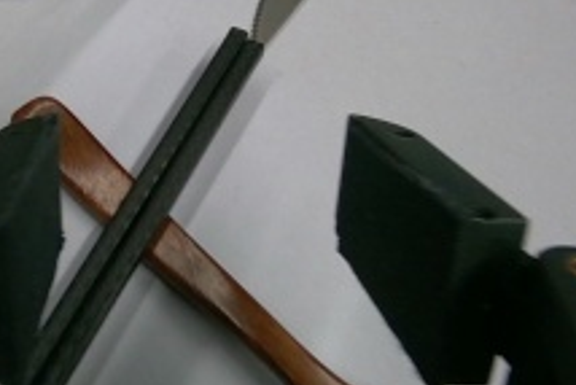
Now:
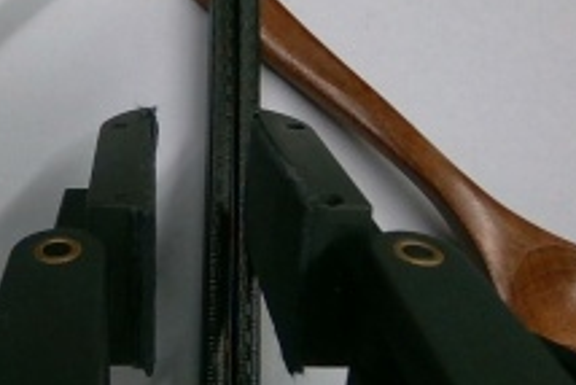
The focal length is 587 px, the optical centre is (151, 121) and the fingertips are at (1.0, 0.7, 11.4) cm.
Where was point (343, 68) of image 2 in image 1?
[219, 271]
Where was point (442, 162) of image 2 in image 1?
[296, 353]
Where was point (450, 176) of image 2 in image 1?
[303, 365]
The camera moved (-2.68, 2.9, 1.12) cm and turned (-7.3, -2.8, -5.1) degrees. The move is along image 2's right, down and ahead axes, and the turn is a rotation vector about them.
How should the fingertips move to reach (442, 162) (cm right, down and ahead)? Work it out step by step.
In image 1: (296, 353)
Lens distortion: small
Corrected for the turn = (296, 353) rotated by (7.3, 2.8, 5.1) degrees = (303, 285)
Disparity in x = 303 − 442 = -139 px
Pixels from centre = 303 − 151 = 152 px
Depth = (focal length × move right − pixels from centre × move ahead) ÷ disparity = (587 × (-2.68) − 152 × 1.12) ÷ (-139) = (-1573.16 − 170.24) ÷ (-139) = -1743.4 ÷ (-139) = 12.5 cm
Right of the camera = (x − centre x) × depth ÷ focal length = (442 − 151) × 12.5 ÷ 587 = 6.2 cm
Down from the camera = (y − centre y) × depth ÷ focal length = (162 − 121) × 12.5 ÷ 587 = 0.9 cm
From the fingertips = (right, down, depth) − fingertips = (6.2, 0.9, 12.5) − (1.0, 0.7, 11.4) = (5.2, 0.2, 1.1) cm
Between the fingers? no
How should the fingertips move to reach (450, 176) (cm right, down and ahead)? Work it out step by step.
In image 1: (303, 365)
Lens distortion: small
Corrected for the turn = (303, 365) rotated by (7.3, 2.8, 5.1) degrees = (308, 297)
Disparity in x = 308 − 450 = -142 px
Pixels from centre = 308 − 151 = 157 px
Depth = (focal length × move right − pixels from centre × move ahead) ÷ disparity = (587 × (-2.68) − 157 × 1.12) ÷ (-142) = (-1573.16 − 175.84) ÷ (-142) = -1749 ÷ (-142) = 12.3 cm
Right of the camera = (x − centre x) × depth ÷ focal length = (450 − 151) × 12.3 ÷ 587 = 6.3 cm
Down from the camera = (y − centre y) × depth ÷ focal length = (176 − 121) × 12.3 ÷ 587 = 1.2 cm
From the fingertips = (right, down, depth) − fingertips = (6.3, 1.2, 12.3) − (1.0, 0.7, 11.4) = (5.3, 0.5, 0.9) cm
Between the fingers? no
